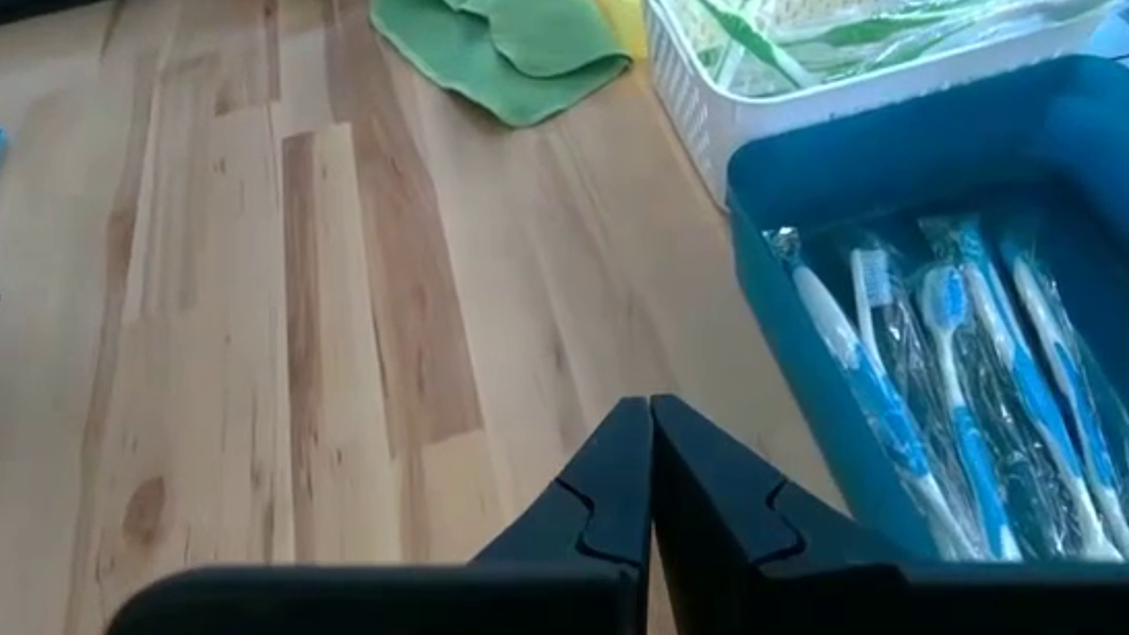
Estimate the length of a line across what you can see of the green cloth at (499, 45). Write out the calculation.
Physical size ≈ 14.7 cm
Edges: (399, 50), (614, 41)
Size in the image = √((614 − 399)² + (50 − 41)²) = 215 px
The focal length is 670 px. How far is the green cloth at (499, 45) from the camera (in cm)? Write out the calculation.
Depth = focal length × physical size / size in the image = 670 × 14.7 / 215 = 45.8 cm
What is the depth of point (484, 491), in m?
0.282
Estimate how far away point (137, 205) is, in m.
0.396
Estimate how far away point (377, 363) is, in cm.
32.1
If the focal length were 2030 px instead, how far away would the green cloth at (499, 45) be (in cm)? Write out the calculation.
Depth = focal length × physical size / size in the image = 2030 × 14.7 / 215 = 138.8 cm
